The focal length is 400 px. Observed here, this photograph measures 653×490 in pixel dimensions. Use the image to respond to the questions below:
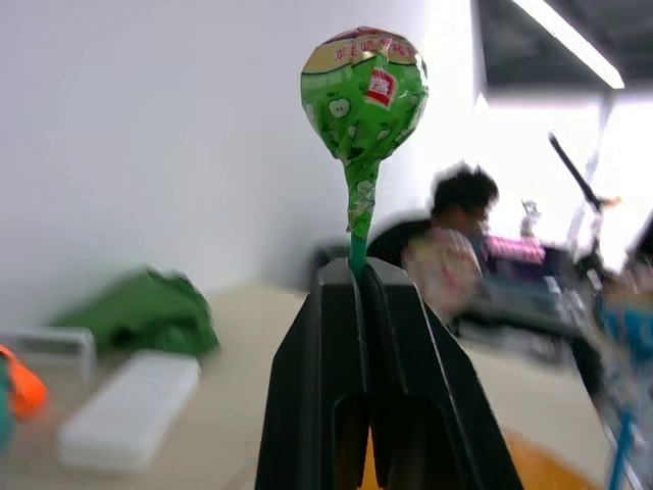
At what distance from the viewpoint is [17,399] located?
1.316 feet

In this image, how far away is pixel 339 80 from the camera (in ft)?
0.321

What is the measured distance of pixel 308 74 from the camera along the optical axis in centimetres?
10.5

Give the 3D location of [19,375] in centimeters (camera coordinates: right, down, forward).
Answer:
(-31.6, 13.3, 41.1)

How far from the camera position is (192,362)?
0.517m

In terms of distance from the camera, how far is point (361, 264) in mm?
97

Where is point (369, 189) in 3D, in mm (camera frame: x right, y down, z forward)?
(11, -15, 105)

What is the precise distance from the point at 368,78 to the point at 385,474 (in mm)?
84

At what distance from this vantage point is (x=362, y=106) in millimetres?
96

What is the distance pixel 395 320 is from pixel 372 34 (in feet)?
0.255

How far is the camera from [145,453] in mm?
380

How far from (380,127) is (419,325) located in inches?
2.08

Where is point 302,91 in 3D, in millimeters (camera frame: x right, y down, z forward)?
(-6, -41, 105)

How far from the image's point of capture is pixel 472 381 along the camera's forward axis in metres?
0.061

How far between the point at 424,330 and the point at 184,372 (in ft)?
1.600

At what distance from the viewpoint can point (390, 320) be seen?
0.067 m
